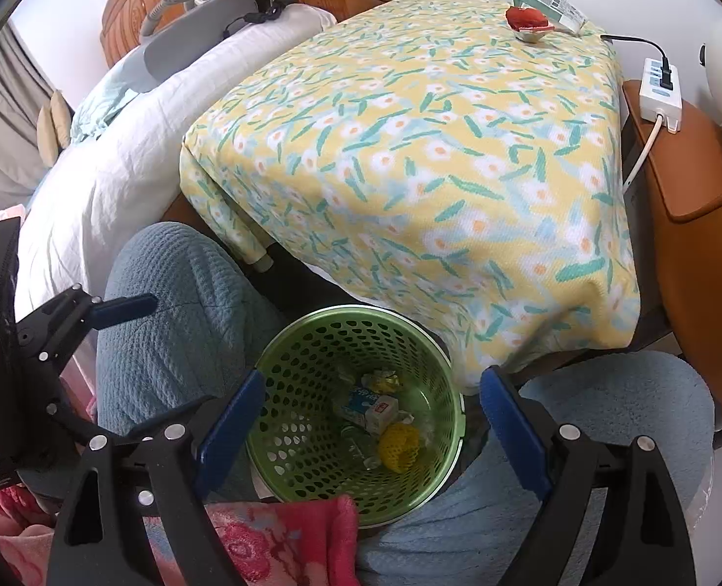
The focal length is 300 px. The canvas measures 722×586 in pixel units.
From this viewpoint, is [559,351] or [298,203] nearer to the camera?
[559,351]

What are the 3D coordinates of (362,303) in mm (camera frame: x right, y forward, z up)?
(2, 397, -13)

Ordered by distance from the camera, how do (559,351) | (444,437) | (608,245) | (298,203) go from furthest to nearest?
(444,437)
(298,203)
(559,351)
(608,245)

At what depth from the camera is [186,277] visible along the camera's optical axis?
0.260m

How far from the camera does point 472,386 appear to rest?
241 millimetres

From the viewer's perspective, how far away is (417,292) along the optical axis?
0.235 metres

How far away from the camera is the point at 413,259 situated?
7.45 inches

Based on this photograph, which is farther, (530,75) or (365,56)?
(365,56)

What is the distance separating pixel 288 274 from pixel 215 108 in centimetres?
24.9

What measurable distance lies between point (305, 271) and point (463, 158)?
32.2 centimetres

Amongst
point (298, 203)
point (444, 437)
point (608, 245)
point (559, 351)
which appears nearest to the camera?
point (608, 245)

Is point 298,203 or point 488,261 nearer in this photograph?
point 488,261

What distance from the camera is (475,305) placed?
0.617 ft

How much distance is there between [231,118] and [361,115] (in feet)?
0.488

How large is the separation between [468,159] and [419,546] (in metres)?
0.242

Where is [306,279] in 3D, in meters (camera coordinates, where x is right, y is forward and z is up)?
(-0.077, 0.426, 0.019)

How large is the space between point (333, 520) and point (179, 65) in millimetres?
620

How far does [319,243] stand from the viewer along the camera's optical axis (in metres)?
0.280

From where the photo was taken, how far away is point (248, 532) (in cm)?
14.3

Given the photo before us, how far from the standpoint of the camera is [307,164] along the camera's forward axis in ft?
0.608

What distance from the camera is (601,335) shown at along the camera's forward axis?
0.118 metres

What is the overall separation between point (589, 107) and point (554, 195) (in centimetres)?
11.2

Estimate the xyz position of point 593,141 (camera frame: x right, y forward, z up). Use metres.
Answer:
(0.141, 0.125, 0.092)
